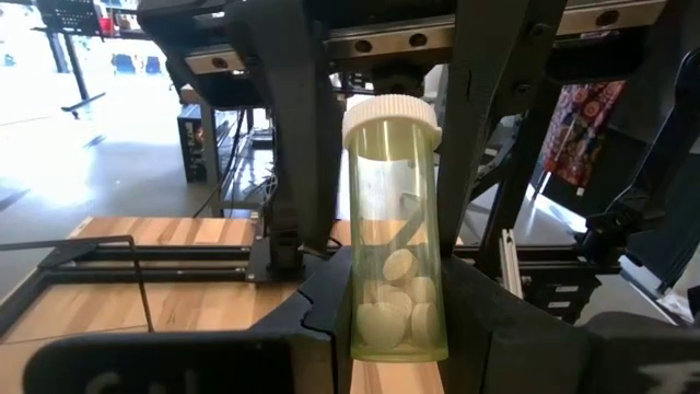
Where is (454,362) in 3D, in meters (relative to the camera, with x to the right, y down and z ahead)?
(0.022, 0.036, 0.078)

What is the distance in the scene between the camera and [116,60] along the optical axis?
375.5cm

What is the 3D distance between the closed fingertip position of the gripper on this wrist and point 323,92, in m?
0.057

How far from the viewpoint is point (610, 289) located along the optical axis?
1961mm

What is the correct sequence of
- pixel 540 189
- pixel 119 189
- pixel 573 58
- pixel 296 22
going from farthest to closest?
pixel 540 189 → pixel 119 189 → pixel 573 58 → pixel 296 22

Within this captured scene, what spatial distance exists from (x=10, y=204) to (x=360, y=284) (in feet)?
9.696

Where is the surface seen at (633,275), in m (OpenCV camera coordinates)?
(1.629, 0.434, 2.036)

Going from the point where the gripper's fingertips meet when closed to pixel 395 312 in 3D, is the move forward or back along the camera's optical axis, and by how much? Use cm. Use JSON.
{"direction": "back", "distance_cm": 3.3}

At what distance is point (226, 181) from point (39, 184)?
1320 millimetres

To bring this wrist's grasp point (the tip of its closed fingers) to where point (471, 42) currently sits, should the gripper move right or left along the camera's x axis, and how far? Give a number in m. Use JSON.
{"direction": "right", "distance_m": 0.023}

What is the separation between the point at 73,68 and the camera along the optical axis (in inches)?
143.04

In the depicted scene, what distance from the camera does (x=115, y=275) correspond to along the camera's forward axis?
21.90 inches

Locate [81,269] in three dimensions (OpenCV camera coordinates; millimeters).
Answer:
(-430, 110, 554)

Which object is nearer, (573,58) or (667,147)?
(573,58)

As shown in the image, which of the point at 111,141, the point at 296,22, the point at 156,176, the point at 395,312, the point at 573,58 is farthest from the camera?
the point at 111,141

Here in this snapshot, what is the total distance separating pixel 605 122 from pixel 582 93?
0.270 meters

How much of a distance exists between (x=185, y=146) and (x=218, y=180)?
60.2 centimetres

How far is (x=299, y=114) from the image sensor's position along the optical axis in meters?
0.108

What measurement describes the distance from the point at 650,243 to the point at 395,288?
2.534 meters

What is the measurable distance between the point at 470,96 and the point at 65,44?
4793mm

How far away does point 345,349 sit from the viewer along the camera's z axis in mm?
78

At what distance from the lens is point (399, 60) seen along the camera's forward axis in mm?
138

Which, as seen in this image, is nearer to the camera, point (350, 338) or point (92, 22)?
point (350, 338)

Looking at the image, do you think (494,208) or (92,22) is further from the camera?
(92,22)

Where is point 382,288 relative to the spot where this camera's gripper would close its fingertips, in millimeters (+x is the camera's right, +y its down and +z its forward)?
(-4, 0, -31)

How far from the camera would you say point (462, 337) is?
0.239 feet

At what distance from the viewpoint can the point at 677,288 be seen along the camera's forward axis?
72.76 inches
